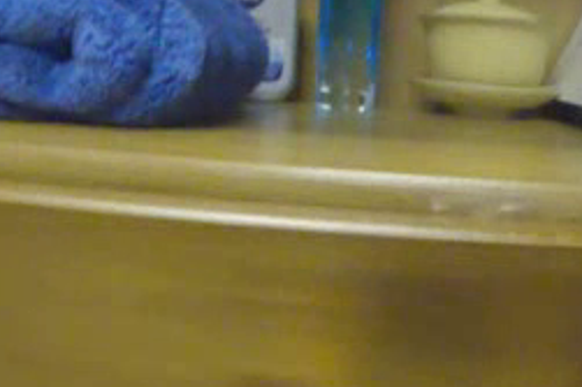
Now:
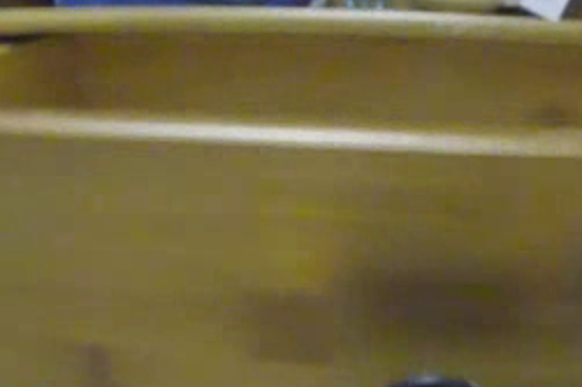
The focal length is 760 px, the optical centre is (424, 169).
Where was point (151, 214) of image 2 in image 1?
moved
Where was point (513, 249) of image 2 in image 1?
moved
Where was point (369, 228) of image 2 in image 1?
moved
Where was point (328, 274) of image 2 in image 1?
moved
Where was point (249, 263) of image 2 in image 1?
moved
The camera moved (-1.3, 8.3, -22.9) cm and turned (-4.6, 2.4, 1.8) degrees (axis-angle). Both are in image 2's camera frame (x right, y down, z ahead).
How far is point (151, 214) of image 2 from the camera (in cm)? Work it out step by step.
In image 1: it moved, so can't triangulate
Depth by eye ≈ 16.1 cm
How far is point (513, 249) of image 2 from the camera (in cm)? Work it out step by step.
In image 1: it moved, so can't triangulate
Depth by eye ≈ 16.2 cm
